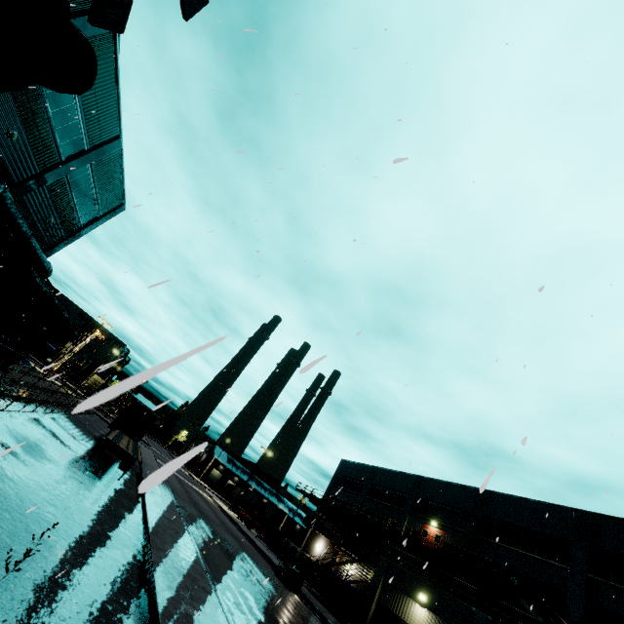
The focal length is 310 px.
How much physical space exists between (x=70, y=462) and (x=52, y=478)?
12.7 ft

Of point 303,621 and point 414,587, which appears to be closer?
point 303,621

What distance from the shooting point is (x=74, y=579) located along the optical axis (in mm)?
6574

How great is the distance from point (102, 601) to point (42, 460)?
791 cm

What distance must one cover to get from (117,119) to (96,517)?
22.1 meters

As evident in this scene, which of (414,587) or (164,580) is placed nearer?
(164,580)

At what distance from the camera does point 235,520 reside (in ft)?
131

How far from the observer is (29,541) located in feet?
22.0

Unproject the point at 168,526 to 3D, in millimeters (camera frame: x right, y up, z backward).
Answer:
(-6269, -9330, -13602)

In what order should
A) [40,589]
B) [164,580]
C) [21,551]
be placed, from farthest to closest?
1. [164,580]
2. [21,551]
3. [40,589]

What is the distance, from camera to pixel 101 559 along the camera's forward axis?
817 cm

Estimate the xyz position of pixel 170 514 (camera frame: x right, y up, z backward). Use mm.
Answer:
(-7303, -10416, -16062)

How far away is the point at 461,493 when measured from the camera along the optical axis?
3136 centimetres

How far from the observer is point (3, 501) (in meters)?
7.40

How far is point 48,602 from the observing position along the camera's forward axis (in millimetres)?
5473

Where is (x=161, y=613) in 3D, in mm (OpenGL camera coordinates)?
(-3159, -6328, -6543)

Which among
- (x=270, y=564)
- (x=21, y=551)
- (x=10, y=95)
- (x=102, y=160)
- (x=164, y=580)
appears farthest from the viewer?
(x=270, y=564)

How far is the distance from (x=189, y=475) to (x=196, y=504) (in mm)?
42985

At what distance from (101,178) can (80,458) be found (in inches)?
754

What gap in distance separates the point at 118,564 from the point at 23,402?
12797 mm

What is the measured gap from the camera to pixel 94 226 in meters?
26.6

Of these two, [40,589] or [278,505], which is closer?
[40,589]

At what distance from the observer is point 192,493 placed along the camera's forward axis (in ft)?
119
